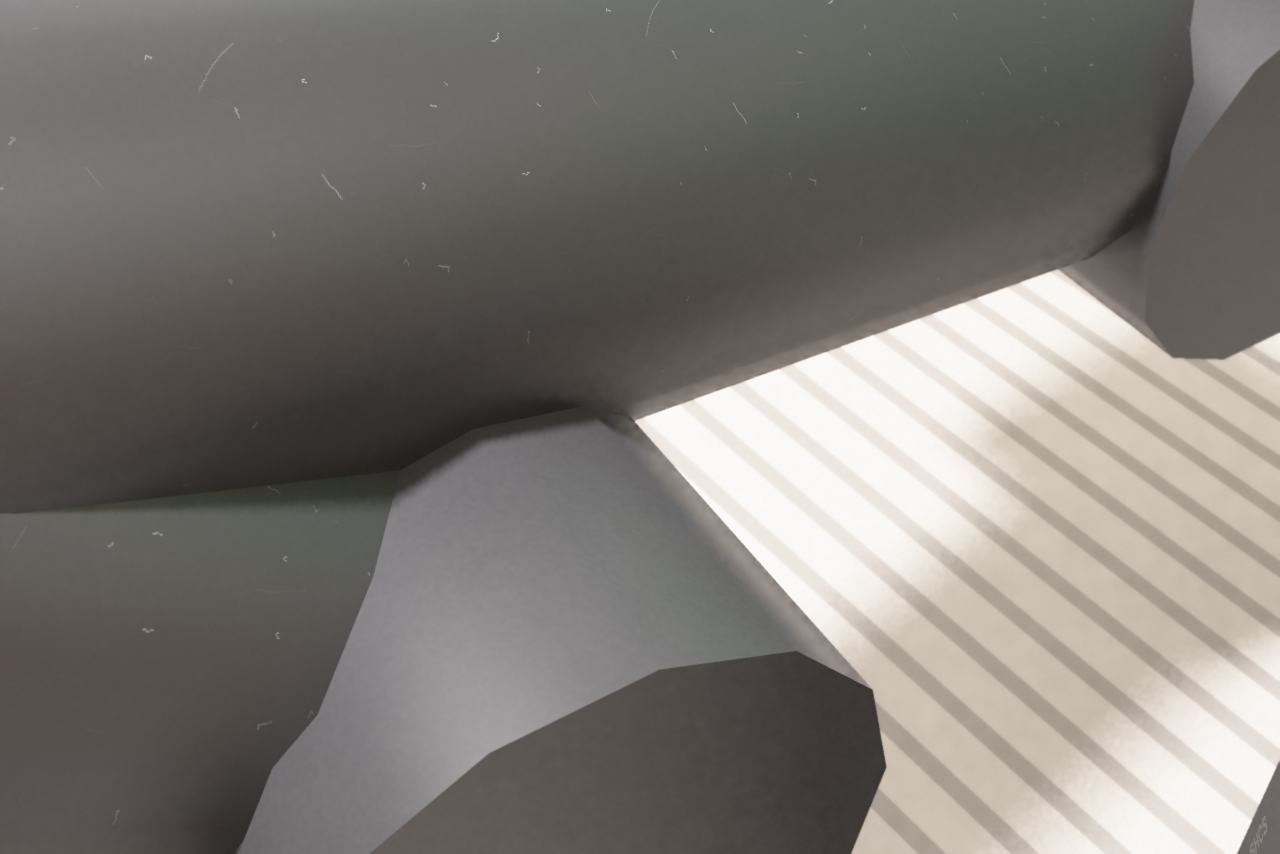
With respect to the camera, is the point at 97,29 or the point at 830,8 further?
the point at 830,8

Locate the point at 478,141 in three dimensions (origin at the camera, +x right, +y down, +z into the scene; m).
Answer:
(-0.016, -0.028, 0.159)

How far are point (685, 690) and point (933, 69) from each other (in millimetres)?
102

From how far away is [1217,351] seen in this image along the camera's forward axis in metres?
0.306

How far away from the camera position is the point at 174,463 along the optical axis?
0.453ft

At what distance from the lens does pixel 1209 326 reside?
11.74 inches

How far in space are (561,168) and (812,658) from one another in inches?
2.19

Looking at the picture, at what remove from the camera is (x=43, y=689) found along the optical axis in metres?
0.129

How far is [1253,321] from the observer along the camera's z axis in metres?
0.306

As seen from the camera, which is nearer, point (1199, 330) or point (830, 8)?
point (830, 8)

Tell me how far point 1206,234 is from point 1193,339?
26mm

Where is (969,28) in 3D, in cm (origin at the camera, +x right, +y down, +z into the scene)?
(4.5, -5.5, 22.2)

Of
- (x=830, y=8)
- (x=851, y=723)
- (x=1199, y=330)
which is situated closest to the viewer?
(x=851, y=723)

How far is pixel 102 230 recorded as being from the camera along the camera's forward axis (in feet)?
0.430

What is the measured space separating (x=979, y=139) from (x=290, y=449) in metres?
0.113

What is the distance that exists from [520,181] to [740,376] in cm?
6.1

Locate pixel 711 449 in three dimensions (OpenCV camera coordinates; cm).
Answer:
(2.2, 0.7, 48.9)

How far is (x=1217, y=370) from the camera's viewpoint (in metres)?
0.516

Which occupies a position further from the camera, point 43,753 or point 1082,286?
point 1082,286

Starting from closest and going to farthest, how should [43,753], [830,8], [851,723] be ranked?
[43,753] → [851,723] → [830,8]

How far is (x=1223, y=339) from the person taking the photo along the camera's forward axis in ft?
0.997

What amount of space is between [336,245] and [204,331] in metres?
0.016

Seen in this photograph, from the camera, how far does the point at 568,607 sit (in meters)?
0.151
